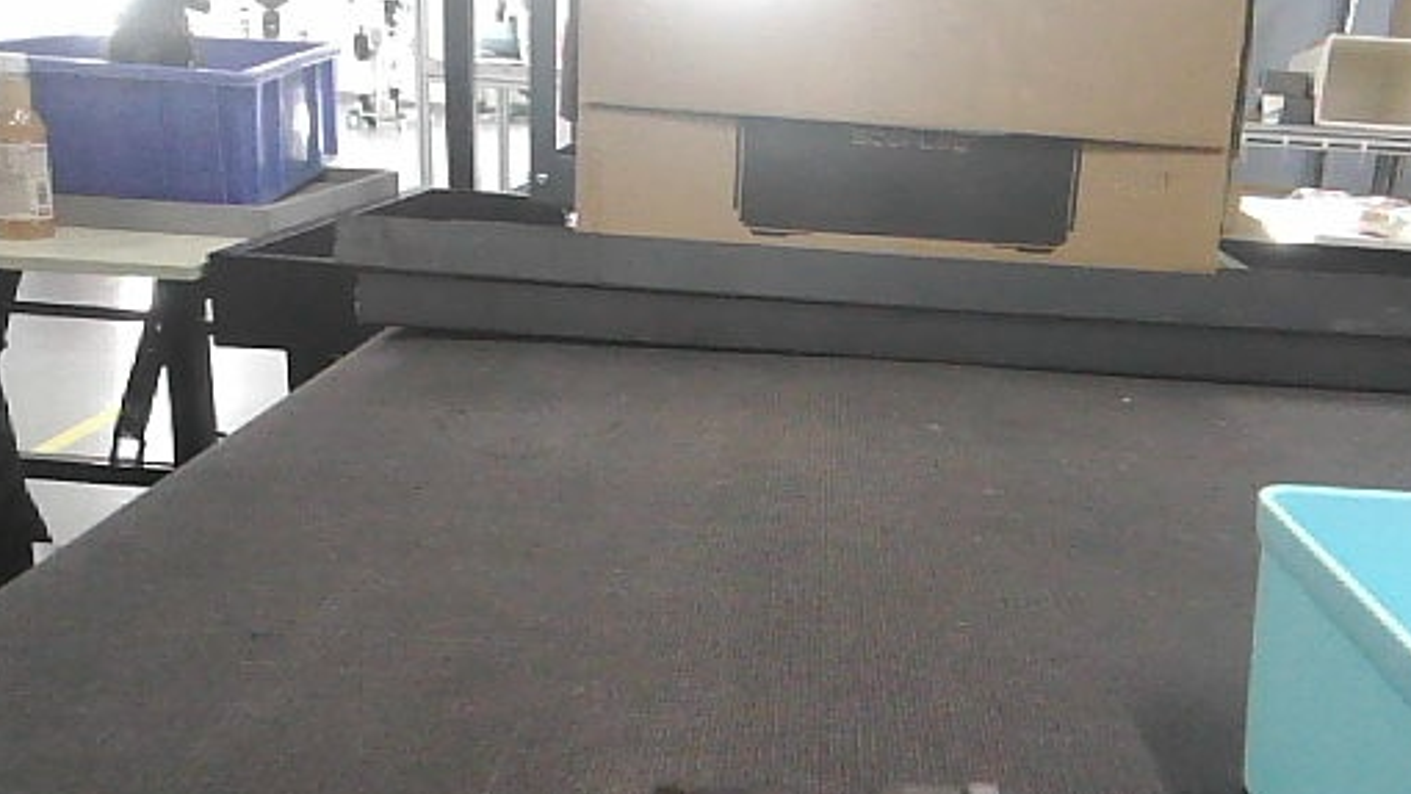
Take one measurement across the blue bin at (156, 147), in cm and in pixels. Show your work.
Actual size ≈ 13.6 cm
Edge pixels: (155, 196), (158, 66)
Size in pixels = √((158 - 155)² + (196 - 66)²) = 130 px
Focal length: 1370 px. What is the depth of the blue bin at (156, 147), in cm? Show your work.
Distance = focal length × actual size / size in pixels = 1370 × 13.6 / 130 = 143.3 cm
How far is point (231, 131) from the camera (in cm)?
142.7
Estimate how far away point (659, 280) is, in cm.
97.1
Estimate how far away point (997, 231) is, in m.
0.991
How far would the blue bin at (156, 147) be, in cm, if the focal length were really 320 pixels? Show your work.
Distance = focal length × actual size / size in pixels = 320 × 13.6 / 130 = 33.5 cm
